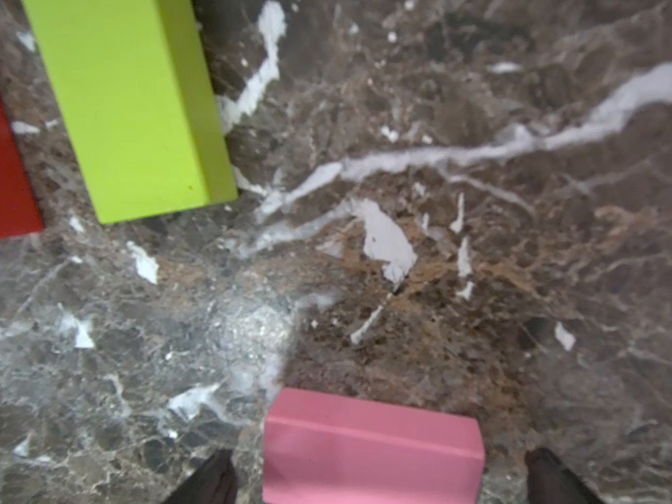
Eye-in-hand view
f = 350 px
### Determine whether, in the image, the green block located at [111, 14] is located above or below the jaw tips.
The green block located at [111, 14] appears above the jaw tips in the image.

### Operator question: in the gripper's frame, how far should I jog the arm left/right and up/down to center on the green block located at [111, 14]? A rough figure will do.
Go 6 centimetres left and 10 centimetres up.

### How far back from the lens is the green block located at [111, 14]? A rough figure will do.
Approximately 7 centimetres.

